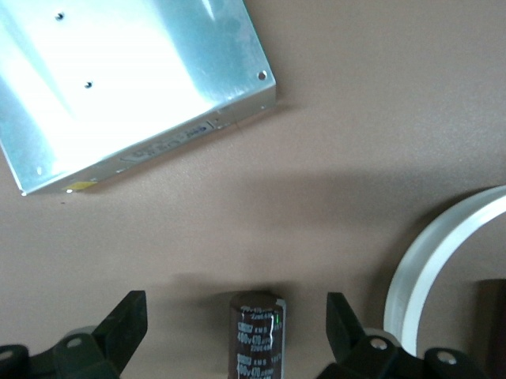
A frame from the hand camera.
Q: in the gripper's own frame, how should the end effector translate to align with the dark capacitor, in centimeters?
1.1 cm to the right; 0.6 cm down
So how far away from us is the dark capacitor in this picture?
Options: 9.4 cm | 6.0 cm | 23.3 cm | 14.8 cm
14.8 cm
